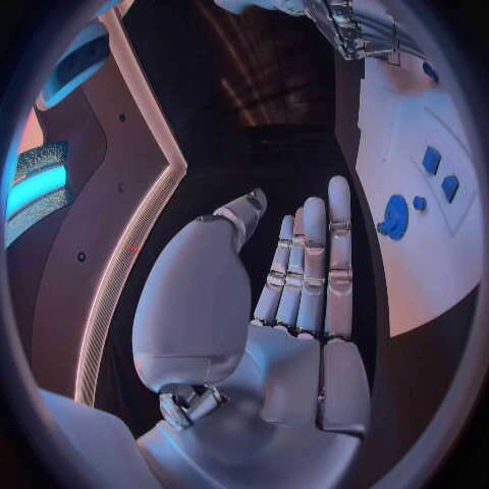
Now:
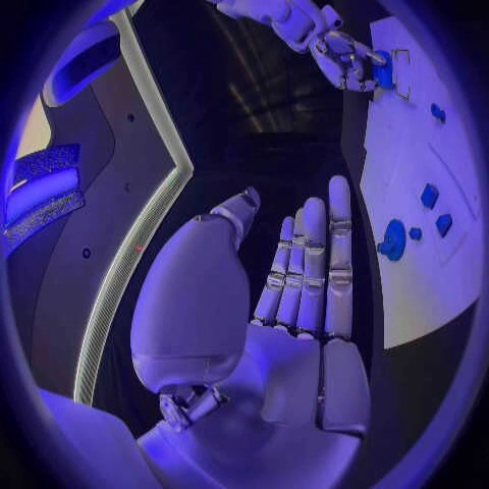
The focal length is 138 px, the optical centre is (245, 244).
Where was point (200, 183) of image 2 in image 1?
[194, 181]
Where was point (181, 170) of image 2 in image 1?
[175, 169]
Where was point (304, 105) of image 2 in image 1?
[297, 96]
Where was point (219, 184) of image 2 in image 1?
[213, 180]
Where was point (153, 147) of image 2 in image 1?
[145, 146]
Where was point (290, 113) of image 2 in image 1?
[284, 105]
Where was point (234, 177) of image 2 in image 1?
[228, 172]
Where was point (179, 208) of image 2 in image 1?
[174, 206]
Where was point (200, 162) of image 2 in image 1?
[193, 160]
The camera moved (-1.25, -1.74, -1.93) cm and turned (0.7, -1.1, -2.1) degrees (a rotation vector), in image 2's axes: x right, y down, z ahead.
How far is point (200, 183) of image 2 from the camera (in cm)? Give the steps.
Match in image 1: (194, 181)
Lens distortion: too large to triangulate
Depth by eye ≈ 135.6 cm
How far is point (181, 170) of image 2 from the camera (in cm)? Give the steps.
Match in image 1: (175, 169)
Lens distortion: too large to triangulate
Depth by eye ≈ 143.7 cm
